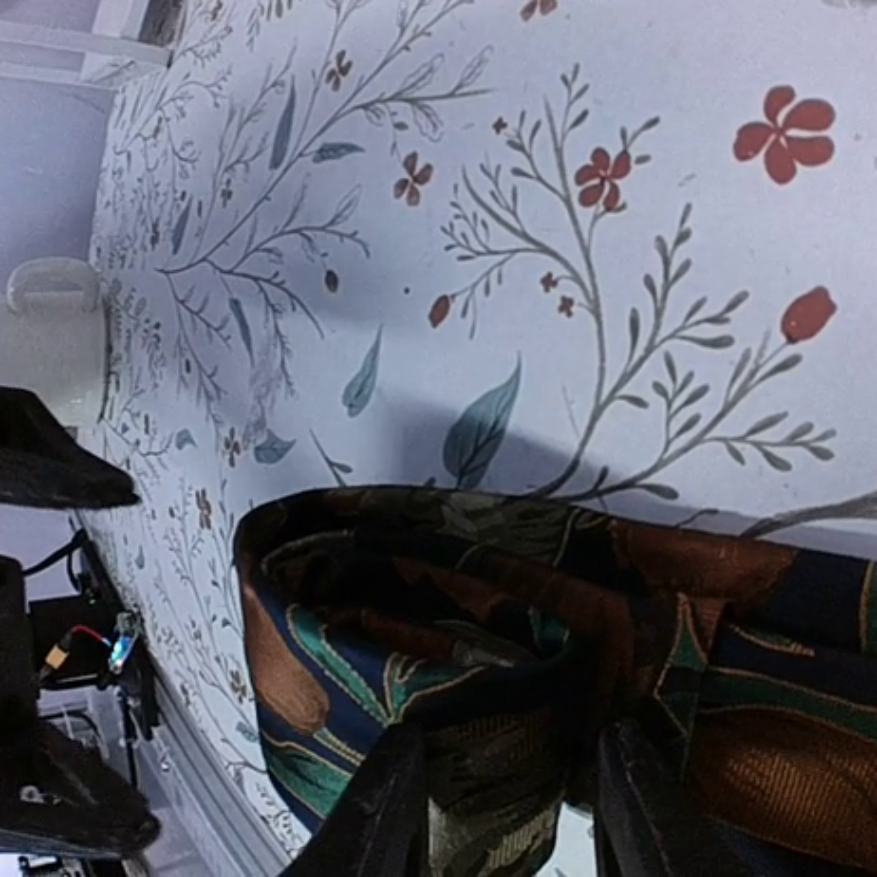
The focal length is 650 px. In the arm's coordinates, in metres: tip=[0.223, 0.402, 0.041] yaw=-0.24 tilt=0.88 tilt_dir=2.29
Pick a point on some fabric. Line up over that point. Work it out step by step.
Fabric: pixel (843, 707)
Going straight down, the gripper lands at: (511, 748)
Gap right in the picture ≈ 0.046 m
Gap up in the picture ≈ 0.011 m
Picture right, in the arm's axes = (cos(yaw), sin(yaw)) = (cos(-0.24), sin(-0.24)) = (0.971, -0.238)
Picture up, in the arm's axes = (-sin(yaw), cos(yaw)) = (0.238, 0.971)
Move = gap right × picture right + gap up × picture up = 0.046 × (0.971, -0.238) + 0.011 × (0.238, 0.971) = (0.047, 0.000) m
Target = tip + move = (0.223, 0.402) + (0.047, 0.000) = (0.270, 0.402) m
Length of the move = √(0.047² + 0.000²) = 0.047 m
Lined up before moving (within 0.02 m)? 0.047 ≥ 0.02, so no
